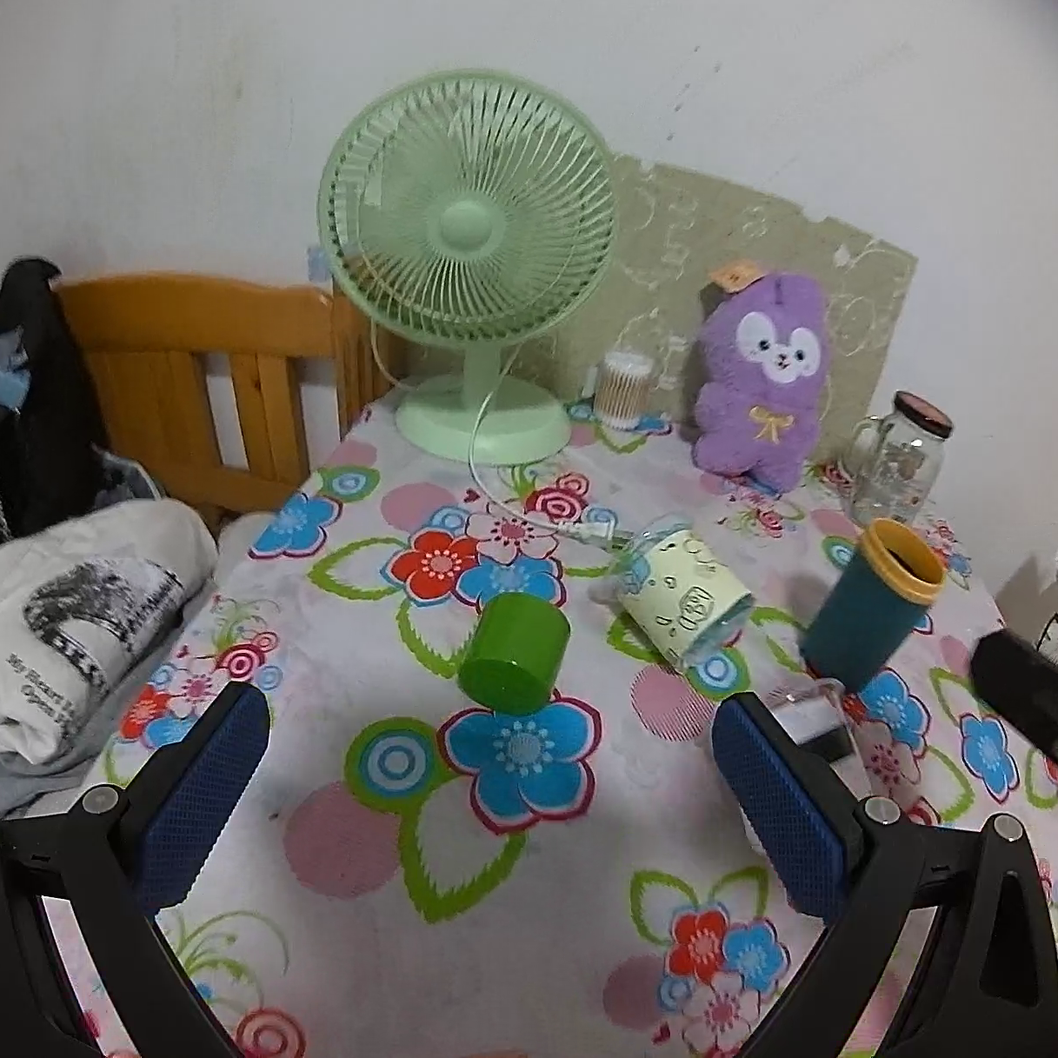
Question: What's the depth to the green desk fan @ 474,259? No need to be exact. Answer in a sentence.
Answer: In camera coordinates, the green desk fan @ 474,259 has a depth of 33 centimetres.

Question: I need to know which is nearer the camera, the pale yellow printed cup @ 682,602 or the purple plush toy @ 765,381. Answer in a sentence.
Answer: Measured from the camera, the closer of the pale yellow printed cup @ 682,602 and the purple plush toy @ 765,381 is the pale yellow printed cup.

Question: What gripper opening do I need for the small green cup @ 515,655? No need to be exact. Answer in a sentence.
Answer: The real-world width of the small green cup @ 515,655 is close to 5 centimetres.

Question: For this image, determine the depth of the small green cup @ 515,655. No need to be exact. Answer in a sentence.
Answer: The distance from the camera to the small green cup @ 515,655 is 26 centimetres.

Question: Need depth of the cotton-swab jar @ 623,376 from the camera. No need to be exact. Answer in a sentence.
Answer: The photo places the cotton-swab jar @ 623,376 at a depth of 52 centimetres.

